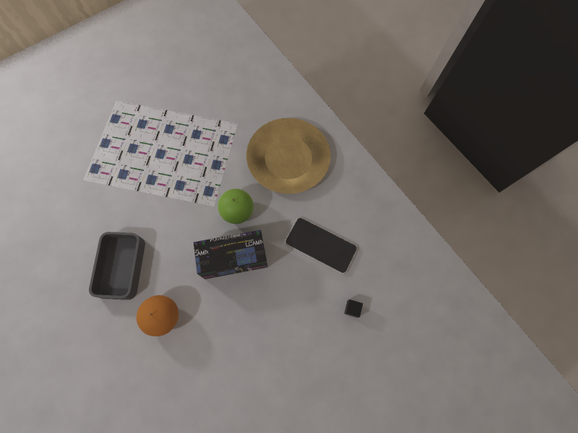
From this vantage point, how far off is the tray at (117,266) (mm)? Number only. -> 750
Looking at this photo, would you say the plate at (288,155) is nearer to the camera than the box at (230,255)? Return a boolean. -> false
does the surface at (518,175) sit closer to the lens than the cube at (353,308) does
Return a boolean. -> false
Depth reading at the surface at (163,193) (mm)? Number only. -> 804
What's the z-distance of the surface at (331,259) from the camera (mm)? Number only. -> 756
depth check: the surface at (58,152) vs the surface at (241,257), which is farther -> surface at (58,152)
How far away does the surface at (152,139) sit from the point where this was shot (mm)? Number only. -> 844
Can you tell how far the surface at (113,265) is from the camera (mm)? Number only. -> 751
